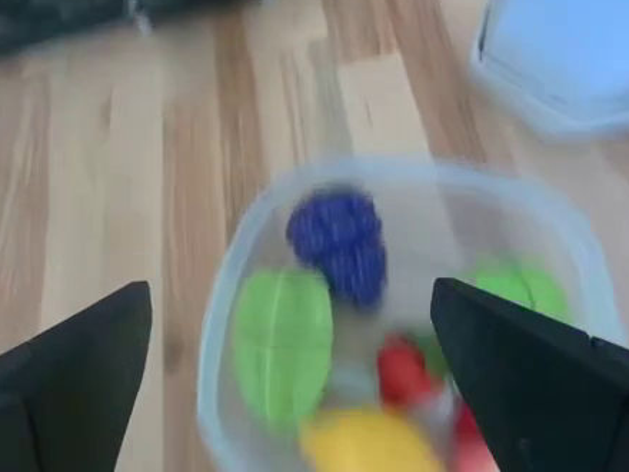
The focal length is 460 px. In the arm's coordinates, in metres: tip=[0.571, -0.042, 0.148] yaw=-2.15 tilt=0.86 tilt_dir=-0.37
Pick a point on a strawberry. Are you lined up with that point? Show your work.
Strawberry: pixel (408, 384)
Where the gripper would land if lowered straight down: (333, 373)
Offset right in the picture ≈ 0.033 m
Offset up in the picture ≈ -0.006 m
Picture right, in the arm's axes = (cos(yaw), sin(yaw)) = (cos(-2.15), sin(-2.15)) = (-0.547, -0.837)
Picture up, in the arm's axes = (-sin(yaw), cos(yaw)) = (0.837, -0.547)
Move = offset right * picture right + offset up * picture up = 0.033 * (-0.547, -0.837) + (-0.006) * (0.837, -0.547) = (-0.023, -0.024) m
Target = tip + move = (0.571, -0.042) + (-0.023, -0.024) = (0.548, -0.066) m
Length of the move = sqrt((-0.023)^2 + (-0.024)^2) = 0.033 m
Lined up (within 0.02 m)? 0.033 >= 0.02, so no
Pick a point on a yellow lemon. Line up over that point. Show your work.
Yellow lemon: pixel (356, 441)
Where the gripper would land if lowered straight down: (333, 373)
Offset right in the picture ≈ 0.008 m
Offset up in the picture ≈ -0.029 m
Picture right, in the arm's axes = (cos(yaw), sin(yaw)) = (cos(-2.15), sin(-2.15)) = (-0.547, -0.837)
Picture up, in the arm's axes = (-sin(yaw), cos(yaw)) = (0.837, -0.547)
Move = offset right * picture right + offset up * picture up = 0.008 * (-0.547, -0.837) + (-0.029) * (0.837, -0.547) = (-0.029, 0.009) m
Target = tip + move = (0.571, -0.042) + (-0.029, 0.009) = (0.542, -0.033) m
Length of the move = sqrt((-0.029)^2 + 0.009^2) = 0.030 m
Lined up to begin with (within 0.02 m)? 0.030 >= 0.02, so no
